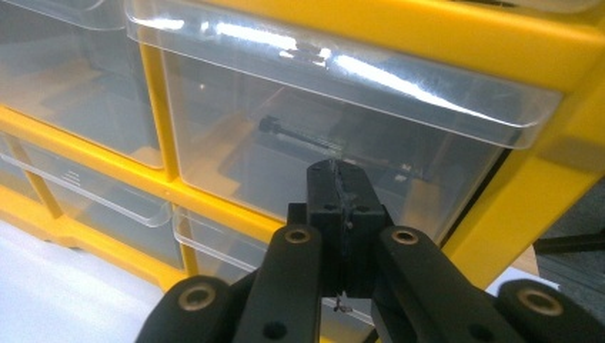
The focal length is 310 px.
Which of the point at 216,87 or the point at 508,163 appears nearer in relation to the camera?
the point at 508,163

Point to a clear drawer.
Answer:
[321,100]

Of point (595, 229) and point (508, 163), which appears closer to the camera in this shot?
point (508, 163)

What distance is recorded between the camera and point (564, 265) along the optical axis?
1035 millimetres

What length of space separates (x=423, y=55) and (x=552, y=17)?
26 millimetres

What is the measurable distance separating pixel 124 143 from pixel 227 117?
0.065 metres

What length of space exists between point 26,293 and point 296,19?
0.264m

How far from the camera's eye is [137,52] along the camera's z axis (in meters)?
0.110

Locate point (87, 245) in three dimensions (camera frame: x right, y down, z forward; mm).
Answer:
(-156, 54, 225)

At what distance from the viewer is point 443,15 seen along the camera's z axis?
0.223ft

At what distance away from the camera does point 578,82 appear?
0.065 meters

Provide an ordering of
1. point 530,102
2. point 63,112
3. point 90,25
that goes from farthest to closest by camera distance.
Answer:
point 63,112
point 90,25
point 530,102

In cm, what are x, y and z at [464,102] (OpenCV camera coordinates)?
(4.0, -1.7, 7.6)

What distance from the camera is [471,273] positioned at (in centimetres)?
9.6

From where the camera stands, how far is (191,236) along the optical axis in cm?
16.1

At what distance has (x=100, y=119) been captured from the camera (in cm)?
14.4

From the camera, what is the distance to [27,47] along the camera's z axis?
13.4 centimetres

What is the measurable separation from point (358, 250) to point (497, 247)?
0.050 m
